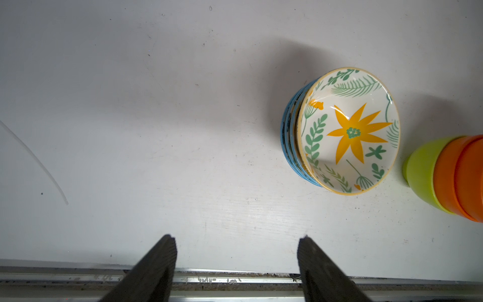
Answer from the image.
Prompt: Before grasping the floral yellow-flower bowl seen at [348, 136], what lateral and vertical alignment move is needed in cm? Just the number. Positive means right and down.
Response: 14.1, -0.1

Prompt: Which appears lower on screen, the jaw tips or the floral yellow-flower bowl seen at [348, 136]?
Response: the jaw tips

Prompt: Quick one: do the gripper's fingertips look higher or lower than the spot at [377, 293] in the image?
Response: higher

